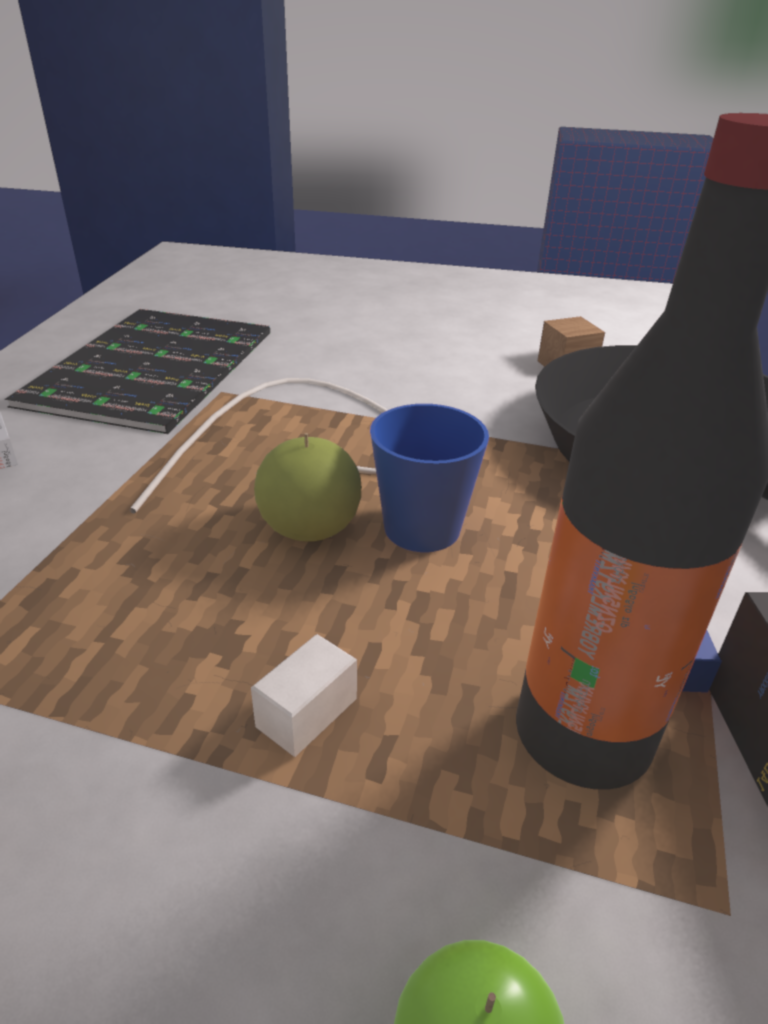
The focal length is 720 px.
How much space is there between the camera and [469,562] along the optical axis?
515 mm

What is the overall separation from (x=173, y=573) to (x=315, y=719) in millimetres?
172

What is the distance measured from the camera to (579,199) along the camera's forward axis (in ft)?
5.148

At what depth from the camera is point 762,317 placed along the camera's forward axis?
3395 millimetres

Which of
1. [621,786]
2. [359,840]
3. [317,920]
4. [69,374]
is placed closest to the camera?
[317,920]

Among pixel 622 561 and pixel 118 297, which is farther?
pixel 118 297

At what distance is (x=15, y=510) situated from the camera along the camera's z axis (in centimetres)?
55.1

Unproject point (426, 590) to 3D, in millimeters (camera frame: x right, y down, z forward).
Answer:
(29, 53, 490)

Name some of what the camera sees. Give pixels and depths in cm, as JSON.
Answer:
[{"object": "book", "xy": [142, 371], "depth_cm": 72.8}, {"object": "block", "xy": [304, 694], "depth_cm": 37.2}]

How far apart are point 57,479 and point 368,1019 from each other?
45.6 centimetres

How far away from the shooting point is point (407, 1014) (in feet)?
0.822

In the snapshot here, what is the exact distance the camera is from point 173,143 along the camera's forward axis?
4.702ft

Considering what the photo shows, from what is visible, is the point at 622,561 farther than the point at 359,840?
No

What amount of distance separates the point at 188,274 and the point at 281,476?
0.625m

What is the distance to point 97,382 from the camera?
0.706 metres

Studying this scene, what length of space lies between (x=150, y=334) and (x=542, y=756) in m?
0.636

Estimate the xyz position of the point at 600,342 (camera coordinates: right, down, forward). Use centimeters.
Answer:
(22.6, -17.7, 75.3)

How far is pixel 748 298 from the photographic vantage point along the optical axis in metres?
0.242
